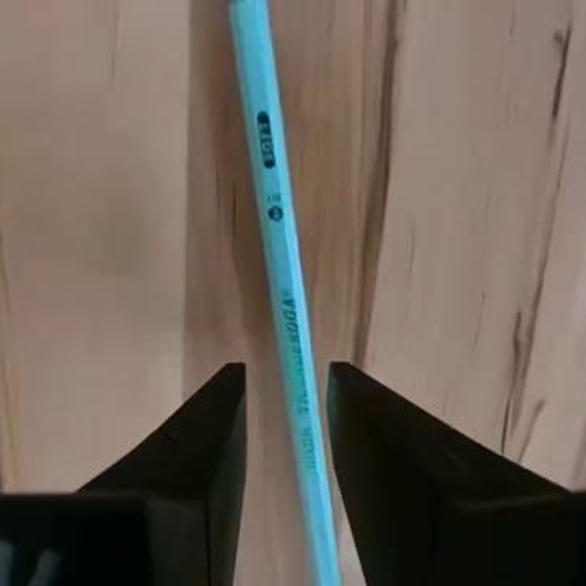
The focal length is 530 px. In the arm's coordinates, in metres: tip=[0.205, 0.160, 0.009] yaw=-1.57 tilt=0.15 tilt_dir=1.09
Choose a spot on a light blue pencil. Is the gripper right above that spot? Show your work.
Light blue pencil: pixel (279, 279)
Going straight down, the gripper lands at: (297, 357)
Gap right in the picture ≈ -0.004 m
Gap up in the picture ≈ 0.018 m
Picture right, in the arm's axes = (cos(yaw), sin(yaw)) = (cos(-1.57), sin(-1.57)) = (0.001, -1.000)
Picture up, in the arm's axes = (-sin(yaw), cos(yaw)) = (1.000, 0.001)
Move = gap right × picture right + gap up × picture up = -0.004 × (0.001, -1.000) + 0.018 × (1.000, 0.001) = (0.018, 0.004) m
New position = tip + move = (0.205, 0.160) + (0.018, 0.004) = (0.223, 0.164) m
Distance to move = √(0.018² + 0.004²) = 0.018 m
Lined up (within 0.02 m)? 0.018 < 0.02, so yes
